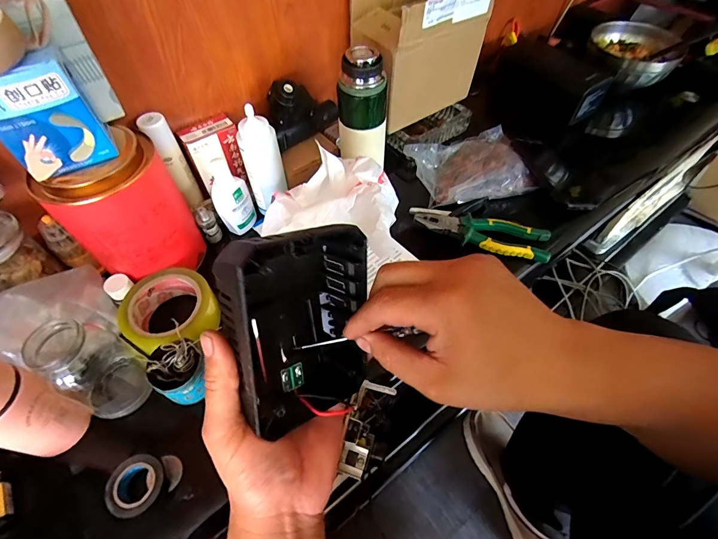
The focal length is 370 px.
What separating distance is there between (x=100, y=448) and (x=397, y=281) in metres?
0.438

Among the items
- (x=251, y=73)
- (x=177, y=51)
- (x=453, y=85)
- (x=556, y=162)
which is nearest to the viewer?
(x=177, y=51)

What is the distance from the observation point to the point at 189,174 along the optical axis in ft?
1.696

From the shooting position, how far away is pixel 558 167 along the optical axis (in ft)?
2.661

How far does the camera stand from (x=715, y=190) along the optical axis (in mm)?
959

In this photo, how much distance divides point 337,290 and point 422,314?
0.313 feet

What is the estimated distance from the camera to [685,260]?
913 mm

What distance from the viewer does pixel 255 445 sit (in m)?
0.225

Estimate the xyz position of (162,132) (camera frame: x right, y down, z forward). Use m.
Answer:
(-0.247, -0.172, 0.462)

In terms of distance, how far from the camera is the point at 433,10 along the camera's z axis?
49.4 centimetres

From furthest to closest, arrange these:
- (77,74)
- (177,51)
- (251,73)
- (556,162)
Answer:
(556,162)
(251,73)
(177,51)
(77,74)

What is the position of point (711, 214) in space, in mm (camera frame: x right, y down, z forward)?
(969, -152, 1012)

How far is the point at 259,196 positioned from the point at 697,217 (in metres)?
1.221

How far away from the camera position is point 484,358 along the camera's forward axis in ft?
0.645

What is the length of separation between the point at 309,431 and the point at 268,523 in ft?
0.193

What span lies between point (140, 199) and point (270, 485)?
0.333 m

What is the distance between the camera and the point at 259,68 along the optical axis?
522mm

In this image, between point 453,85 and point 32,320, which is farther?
point 453,85

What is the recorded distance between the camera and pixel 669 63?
64.0 cm

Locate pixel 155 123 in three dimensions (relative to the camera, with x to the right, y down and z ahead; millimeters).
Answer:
(-251, -180, 453)

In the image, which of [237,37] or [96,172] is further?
[237,37]

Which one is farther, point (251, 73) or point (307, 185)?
point (251, 73)

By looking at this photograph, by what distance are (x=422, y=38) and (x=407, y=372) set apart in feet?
1.551
